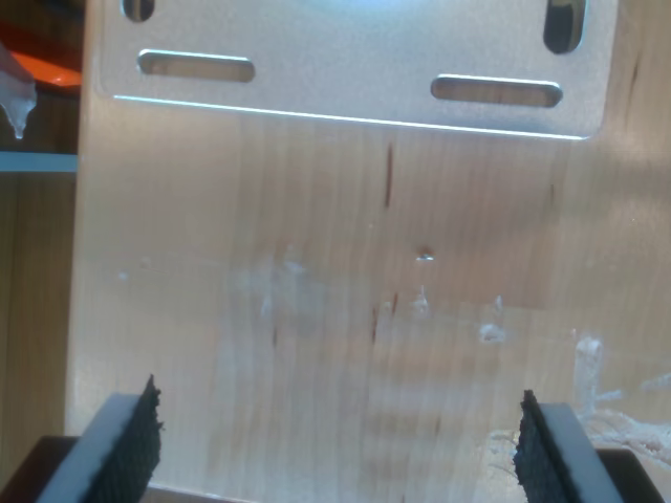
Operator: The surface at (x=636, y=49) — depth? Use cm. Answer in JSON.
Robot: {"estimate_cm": 15.0}
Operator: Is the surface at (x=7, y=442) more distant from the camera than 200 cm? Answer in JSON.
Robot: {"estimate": false}
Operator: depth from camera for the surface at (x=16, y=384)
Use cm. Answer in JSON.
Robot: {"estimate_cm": 93.8}
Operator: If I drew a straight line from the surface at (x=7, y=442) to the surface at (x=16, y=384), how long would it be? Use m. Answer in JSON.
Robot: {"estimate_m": 0.098}
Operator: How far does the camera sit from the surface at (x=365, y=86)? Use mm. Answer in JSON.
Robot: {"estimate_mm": 156}
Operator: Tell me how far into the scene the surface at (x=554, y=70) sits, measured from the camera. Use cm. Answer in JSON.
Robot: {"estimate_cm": 15.0}
